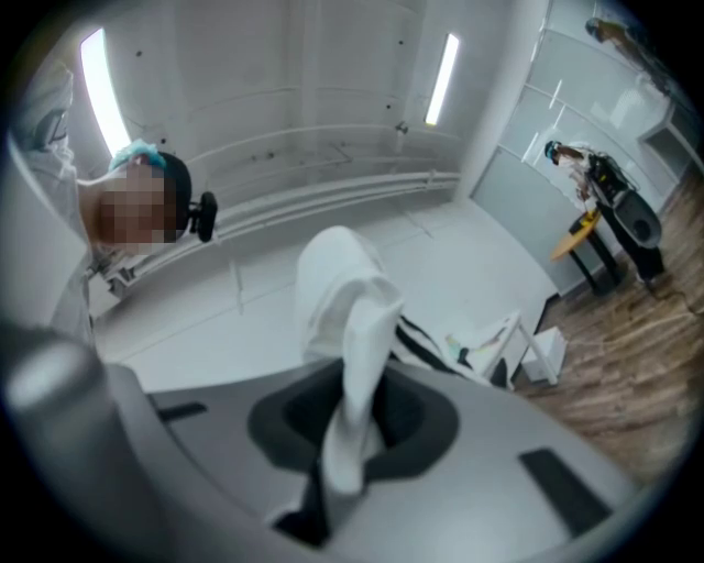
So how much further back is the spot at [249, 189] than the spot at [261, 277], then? 30 centimeters.
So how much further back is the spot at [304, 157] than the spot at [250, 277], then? 54 centimeters.
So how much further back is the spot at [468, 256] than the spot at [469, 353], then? 104 centimeters.
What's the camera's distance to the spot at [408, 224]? 239 centimeters.
